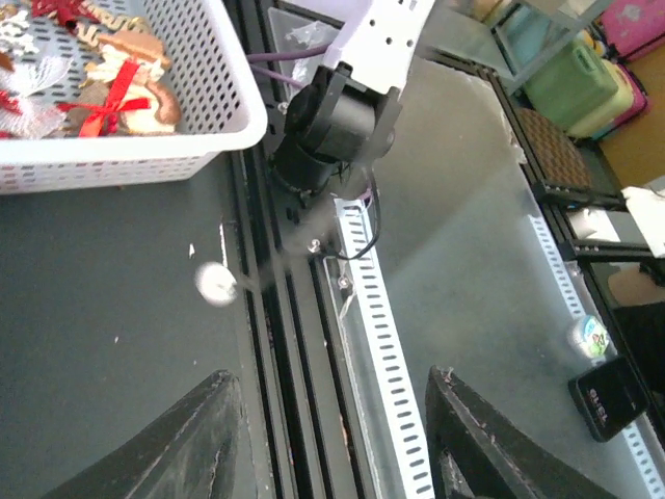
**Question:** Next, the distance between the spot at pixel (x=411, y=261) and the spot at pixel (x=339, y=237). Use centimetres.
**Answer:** 10.3

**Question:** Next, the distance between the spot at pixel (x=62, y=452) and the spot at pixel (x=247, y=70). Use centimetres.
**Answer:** 31.6

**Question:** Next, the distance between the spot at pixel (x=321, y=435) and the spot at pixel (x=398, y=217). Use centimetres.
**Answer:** 27.2

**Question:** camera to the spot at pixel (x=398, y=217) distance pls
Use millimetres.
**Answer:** 511

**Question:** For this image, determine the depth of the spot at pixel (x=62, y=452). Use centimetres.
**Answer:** 26.3

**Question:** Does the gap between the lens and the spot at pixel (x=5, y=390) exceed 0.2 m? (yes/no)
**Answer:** Yes

